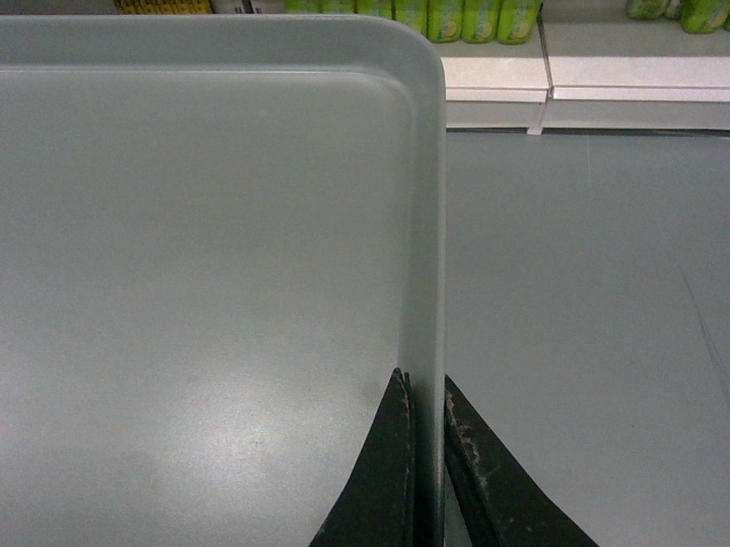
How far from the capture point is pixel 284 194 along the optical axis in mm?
134

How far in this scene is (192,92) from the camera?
15.7 cm

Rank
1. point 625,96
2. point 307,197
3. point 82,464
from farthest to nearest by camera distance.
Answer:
point 625,96 → point 307,197 → point 82,464

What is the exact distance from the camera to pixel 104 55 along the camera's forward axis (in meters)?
0.158

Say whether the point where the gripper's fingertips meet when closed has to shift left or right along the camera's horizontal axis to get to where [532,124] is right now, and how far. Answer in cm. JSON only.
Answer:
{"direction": "right", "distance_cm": 44.3}

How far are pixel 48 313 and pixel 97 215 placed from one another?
31 millimetres

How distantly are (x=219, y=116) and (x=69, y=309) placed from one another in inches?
3.01

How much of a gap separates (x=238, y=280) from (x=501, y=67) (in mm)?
1298

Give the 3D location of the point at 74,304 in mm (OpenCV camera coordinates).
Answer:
(-76, 6, 117)

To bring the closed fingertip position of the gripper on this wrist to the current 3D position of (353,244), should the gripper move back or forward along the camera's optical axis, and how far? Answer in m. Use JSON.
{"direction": "forward", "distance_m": 0.021}

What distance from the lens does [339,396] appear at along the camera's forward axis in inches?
4.02

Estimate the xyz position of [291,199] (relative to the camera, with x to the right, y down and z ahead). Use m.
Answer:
(-0.023, -0.024, 0.132)

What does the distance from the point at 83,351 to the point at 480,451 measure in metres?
0.096

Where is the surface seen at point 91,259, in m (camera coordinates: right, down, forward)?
(-0.075, -0.006, 0.123)

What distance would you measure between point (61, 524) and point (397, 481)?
76 millimetres

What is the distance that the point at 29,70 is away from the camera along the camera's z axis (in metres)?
0.164

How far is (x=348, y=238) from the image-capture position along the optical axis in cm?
12.4

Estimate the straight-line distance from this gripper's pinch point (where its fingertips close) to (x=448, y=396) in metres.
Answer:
0.017

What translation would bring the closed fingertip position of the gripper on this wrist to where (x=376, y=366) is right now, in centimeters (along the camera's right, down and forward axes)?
(-0.7, -0.4, 0.3)

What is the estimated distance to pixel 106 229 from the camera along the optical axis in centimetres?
12.8

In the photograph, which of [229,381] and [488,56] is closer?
[229,381]

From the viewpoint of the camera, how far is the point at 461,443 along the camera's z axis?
7.5cm

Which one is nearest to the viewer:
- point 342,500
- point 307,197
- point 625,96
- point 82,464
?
point 342,500

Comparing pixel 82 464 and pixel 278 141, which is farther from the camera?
pixel 278 141

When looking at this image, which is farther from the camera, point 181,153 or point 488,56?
point 488,56

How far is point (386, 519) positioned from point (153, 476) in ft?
0.197

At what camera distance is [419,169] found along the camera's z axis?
12.7 centimetres
